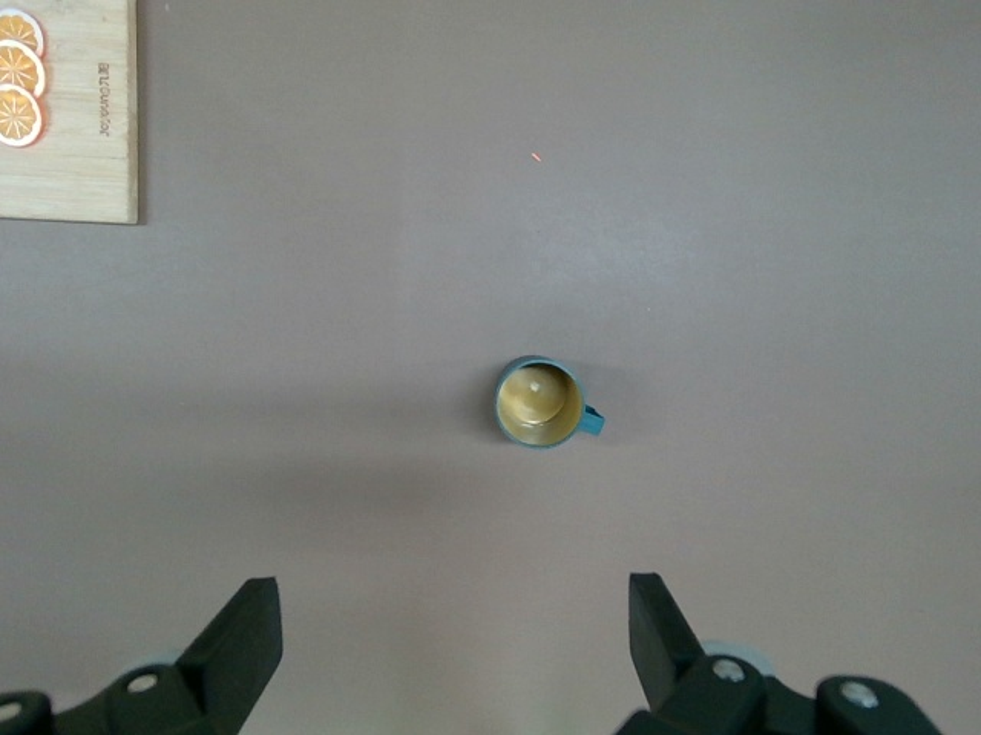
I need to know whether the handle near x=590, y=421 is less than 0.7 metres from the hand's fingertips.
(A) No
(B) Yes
B

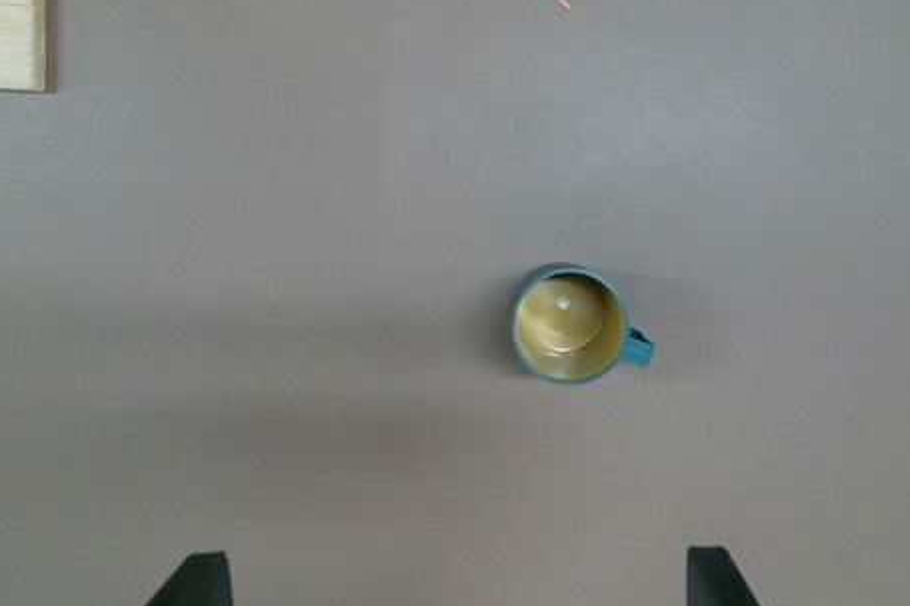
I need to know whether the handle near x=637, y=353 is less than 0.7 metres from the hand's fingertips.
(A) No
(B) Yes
B

